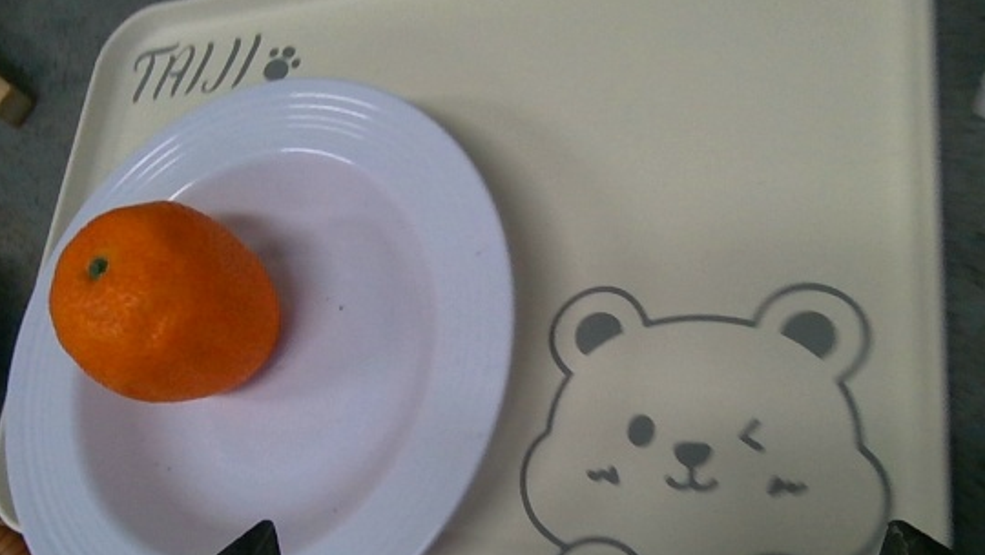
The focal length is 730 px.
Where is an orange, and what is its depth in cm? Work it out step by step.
Location: (165, 309)
Edges: (84, 227), (240, 383)
Apparent size = √((240 - 84)² + (383 - 227)²) = 221 px
True size ≈ 7.5 cm
Distance from the camera = focal length · true size / apparent size = 730 · 7.5 / 221 = 24.8 cm
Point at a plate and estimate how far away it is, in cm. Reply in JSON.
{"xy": [351, 446], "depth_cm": 26.8}
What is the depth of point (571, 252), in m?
0.265
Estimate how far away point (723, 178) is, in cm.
25.3
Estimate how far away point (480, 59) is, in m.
0.303
